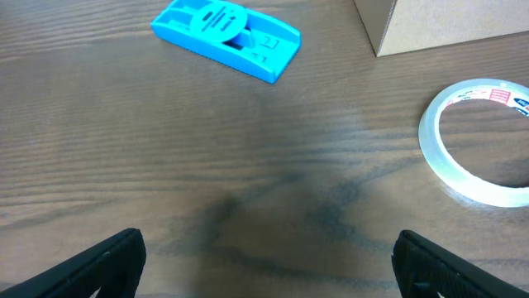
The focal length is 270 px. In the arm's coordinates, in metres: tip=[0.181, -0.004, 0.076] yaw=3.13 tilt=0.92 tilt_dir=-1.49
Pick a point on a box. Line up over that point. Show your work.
Box: at (410, 25)
Spot straight below the gripper: (281, 261)
Error right in the picture ≈ 0.109 m
Error up in the picture ≈ 0.171 m
Picture right, in the arm's axes = (cos(yaw), sin(yaw)) = (cos(3.13), sin(3.13)) = (-1.000, 0.012)
Picture up, in the arm's axes = (-sin(yaw), cos(yaw)) = (-0.012, -1.000)
Move = error right * picture right + error up * picture up = 0.109 * (-1.000, 0.012) + 0.171 * (-0.012, -1.000) = (-0.111, -0.170) m
Target = tip + move = (0.181, -0.004) + (-0.111, -0.170) = (0.070, -0.174) m
Length of the move = sqrt((-0.111)^2 + (-0.170)^2) = 0.203 m
Lined up before the move (within 0.02 m)? 0.203 >= 0.02, so no
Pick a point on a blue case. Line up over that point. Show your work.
Blue case: at (219, 29)
Spot straight below the gripper: (281, 261)
Error right in the picture ≈ -0.049 m
Error up in the picture ≈ 0.187 m
Picture right, in the arm's axes = (cos(yaw), sin(yaw)) = (cos(3.13), sin(3.13)) = (-1.000, 0.012)
Picture up, in the arm's axes = (-sin(yaw), cos(yaw)) = (-0.012, -1.000)
Move = error right * picture right + error up * picture up = -0.049 * (-1.000, 0.012) + 0.187 * (-0.012, -1.000) = (0.047, -0.188) m
Target = tip + move = (0.181, -0.004) + (0.047, -0.188) = (0.228, -0.192) m
Length of the move = sqrt(0.047^2 + (-0.188)^2) = 0.194 m
Lined up before the move (within 0.02 m)? 0.194 >= 0.02, so no
